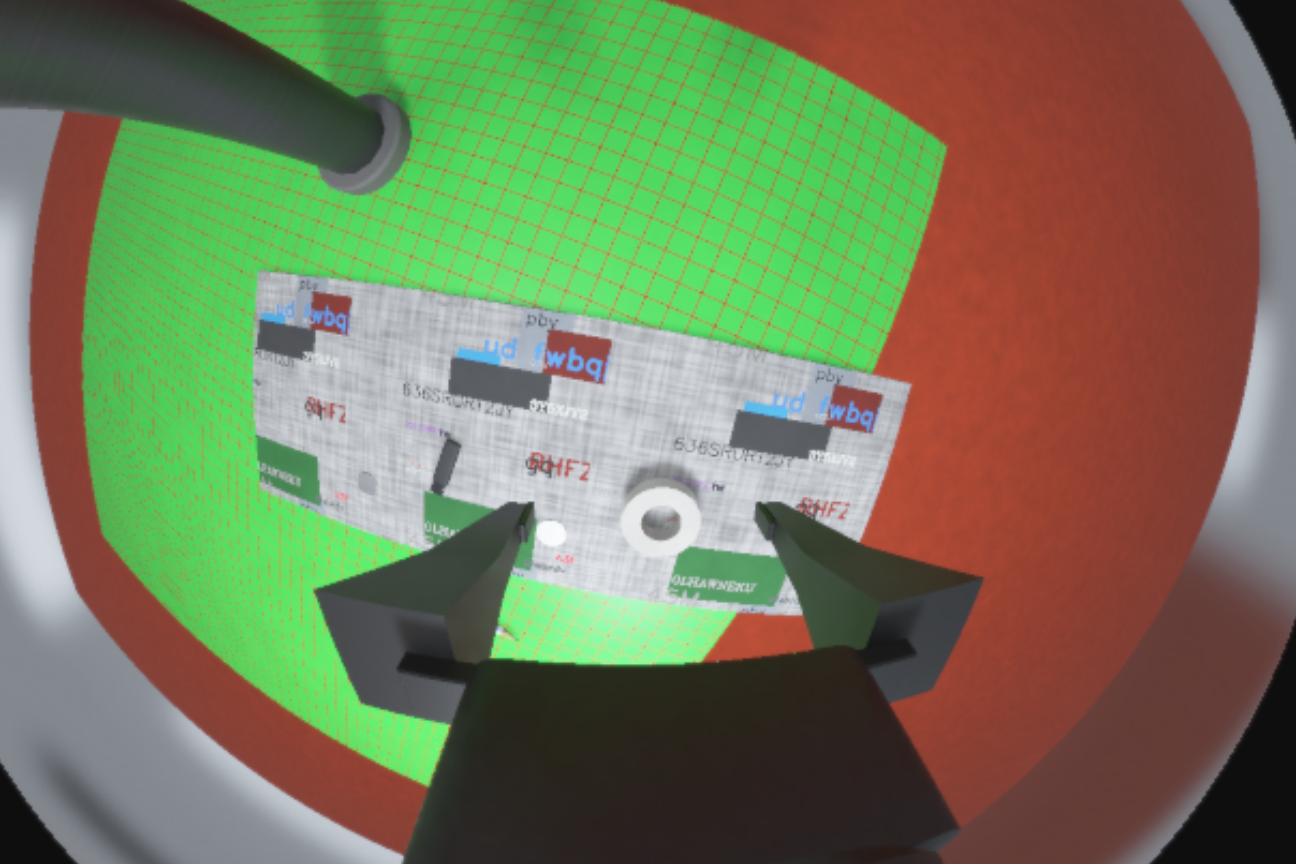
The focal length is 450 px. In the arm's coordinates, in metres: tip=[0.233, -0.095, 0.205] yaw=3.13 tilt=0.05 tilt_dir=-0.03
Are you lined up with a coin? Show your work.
Coin: pixel (552, 532)
Where the gripper would land: (643, 393)
Gap right in the image ~ -0.073 m
Gap up in the image ~ -0.122 m
Image right, in the arm's axes = (cos(yaw), sin(yaw)) = (cos(3.13), sin(3.13)) = (-1.000, 0.012)
Image up, in the arm's axes = (-sin(yaw), cos(yaw)) = (-0.012, -1.000)
Move = gap right * image right + gap up * image up = -0.073 * (-1.000, 0.012) + (-0.122) * (-0.012, -1.000) = (0.074, 0.121) m
New position = tip + move = (0.233, -0.095) + (0.074, 0.121) = (0.307, 0.026) m
Length of the move = sqrt(0.074**2 + 0.121**2) = 0.142 m
Lined up (within 0.02 m)? 0.142 >= 0.02, so no
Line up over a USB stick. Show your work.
USB stick: pixel (445, 466)
Where the gripper would land: (643, 393)
Gap right in the image ~ -0.161 m
Gap up in the image ~ -0.065 m
Image right, in the arm's axes = (cos(yaw), sin(yaw)) = (cos(3.13), sin(3.13)) = (-1.000, 0.012)
Image up, in the arm's axes = (-sin(yaw), cos(yaw)) = (-0.012, -1.000)
Move = gap right * image right + gap up * image up = -0.161 * (-1.000, 0.012) + (-0.065) * (-0.012, -1.000) = (0.162, 0.063) m
New position = tip + move = (0.233, -0.095) + (0.162, 0.063) = (0.395, -0.032) m
Length of the move = sqrt(0.162**2 + 0.063**2) = 0.174 m
Lined up before the move (within 0.02 m)? 0.174 >= 0.02, so no
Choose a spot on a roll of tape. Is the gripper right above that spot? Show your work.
Roll of tape: pixel (661, 537)
Where the gripper would land: (643, 393)
Gap right in the image ~ 0.018 m
Gap up in the image ~ -0.115 m
Image right, in the arm's axes = (cos(yaw), sin(yaw)) = (cos(3.13), sin(3.13)) = (-1.000, 0.012)
Image up, in the arm's axes = (-sin(yaw), cos(yaw)) = (-0.012, -1.000)
Move = gap right * image right + gap up * image up = 0.018 * (-1.000, 0.012) + (-0.115) * (-0.012, -1.000) = (-0.017, 0.115) m
New position = tip + move = (0.233, -0.095) + (-0.017, 0.115) = (0.216, 0.020) m
Length of the move = sqrt((-0.017)**2 + 0.115**2) = 0.116 m
Lined up (within 0.02 m)? 0.116 >= 0.02, so no
